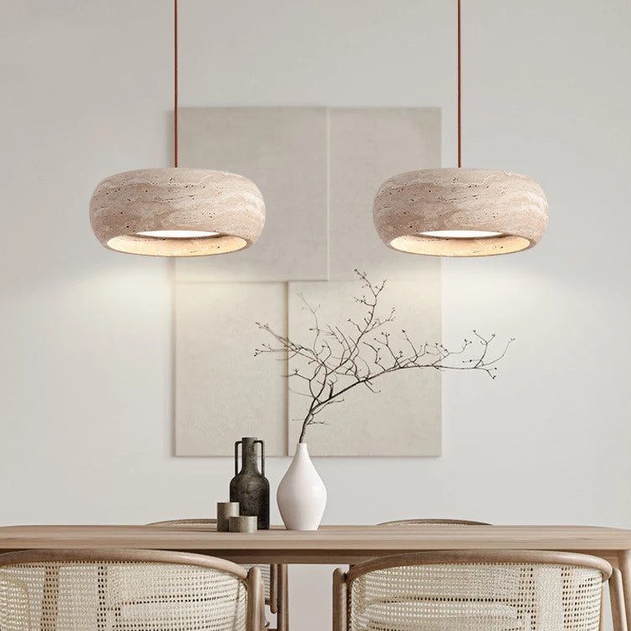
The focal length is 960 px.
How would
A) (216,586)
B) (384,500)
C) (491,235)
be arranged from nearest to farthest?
(216,586), (491,235), (384,500)

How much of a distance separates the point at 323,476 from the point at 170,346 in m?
0.83

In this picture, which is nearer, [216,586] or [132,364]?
[216,586]

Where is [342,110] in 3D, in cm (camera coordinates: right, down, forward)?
(11, -86, 406)

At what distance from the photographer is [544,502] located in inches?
154

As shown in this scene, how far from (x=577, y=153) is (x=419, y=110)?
689 mm

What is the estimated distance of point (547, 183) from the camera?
403cm

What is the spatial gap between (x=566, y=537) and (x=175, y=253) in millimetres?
1395

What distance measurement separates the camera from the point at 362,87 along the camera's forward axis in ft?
13.4

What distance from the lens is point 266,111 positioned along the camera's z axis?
4.05 meters

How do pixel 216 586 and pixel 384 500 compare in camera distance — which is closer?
pixel 216 586

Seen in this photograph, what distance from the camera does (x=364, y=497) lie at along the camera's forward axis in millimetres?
3899

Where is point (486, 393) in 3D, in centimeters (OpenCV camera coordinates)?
(71, 32, 395)

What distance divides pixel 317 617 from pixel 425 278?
1.44 meters

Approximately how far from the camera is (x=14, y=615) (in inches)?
80.6

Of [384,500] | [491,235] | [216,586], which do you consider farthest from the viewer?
[384,500]

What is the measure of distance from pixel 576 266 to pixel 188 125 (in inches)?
68.1

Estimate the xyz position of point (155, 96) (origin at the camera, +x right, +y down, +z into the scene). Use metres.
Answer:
(-0.68, -0.93, 4.08)

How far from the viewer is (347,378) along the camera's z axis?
12.9ft

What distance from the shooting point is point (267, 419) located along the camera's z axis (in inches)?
154

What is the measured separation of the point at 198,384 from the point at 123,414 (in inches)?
13.3

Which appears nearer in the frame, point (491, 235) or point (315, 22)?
point (491, 235)

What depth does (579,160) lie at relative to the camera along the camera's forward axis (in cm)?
405
